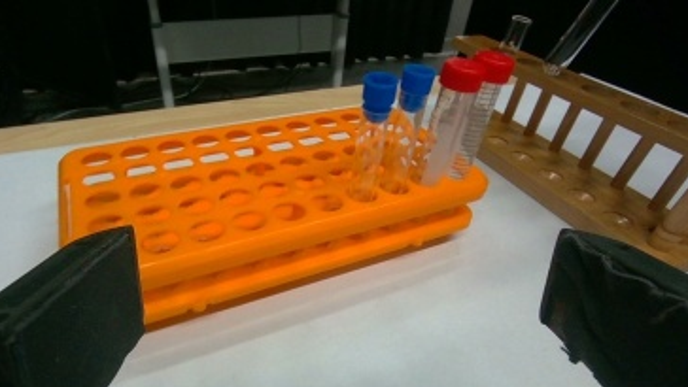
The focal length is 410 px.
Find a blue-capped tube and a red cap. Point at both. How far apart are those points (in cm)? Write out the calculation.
Blue-capped tube: pixel (378, 80), depth: about 19.4 cm
Red cap: pixel (462, 70), depth: about 19.7 cm
Gap across the image: about 4.1 cm
Depth gap = 19.7 - 19.4 = 0.3 cm
Total distance = sqrt(gap across the image^2 + depth gap^2) = sqrt(4.1^2 + 0.3^2) = 4.1 cm
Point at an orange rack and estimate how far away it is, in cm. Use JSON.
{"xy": [237, 206], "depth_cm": 22.1}
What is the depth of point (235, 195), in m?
0.232
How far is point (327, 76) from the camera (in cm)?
221.9
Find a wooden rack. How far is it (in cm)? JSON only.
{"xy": [590, 197], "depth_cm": 30.9}
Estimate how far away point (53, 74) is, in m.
1.615
